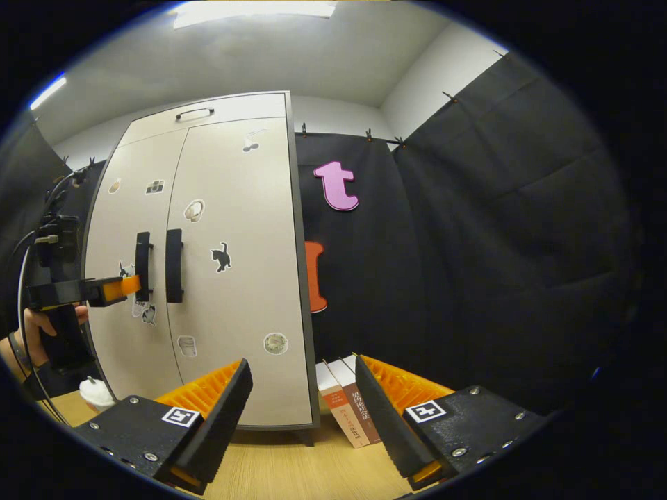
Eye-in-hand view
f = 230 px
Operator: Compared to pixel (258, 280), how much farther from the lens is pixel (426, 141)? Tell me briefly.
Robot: I'd say 22.4 in.
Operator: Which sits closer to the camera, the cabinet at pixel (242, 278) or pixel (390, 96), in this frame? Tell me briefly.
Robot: Going with the cabinet at pixel (242, 278).
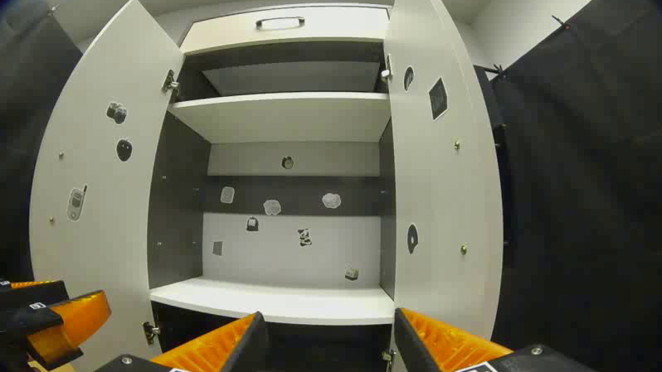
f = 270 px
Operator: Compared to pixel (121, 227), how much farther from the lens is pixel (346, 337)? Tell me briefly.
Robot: I'd say 9.9 in.
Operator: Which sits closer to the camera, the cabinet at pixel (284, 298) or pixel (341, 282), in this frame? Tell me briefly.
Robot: Going with the cabinet at pixel (284, 298).
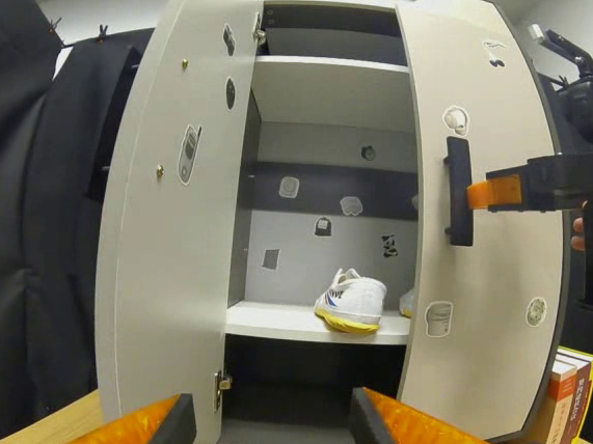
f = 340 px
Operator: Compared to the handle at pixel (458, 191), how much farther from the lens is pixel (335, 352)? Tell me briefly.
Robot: I'd say 10.1 in.
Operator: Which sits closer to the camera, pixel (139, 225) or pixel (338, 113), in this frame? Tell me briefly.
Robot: Going with pixel (139, 225).
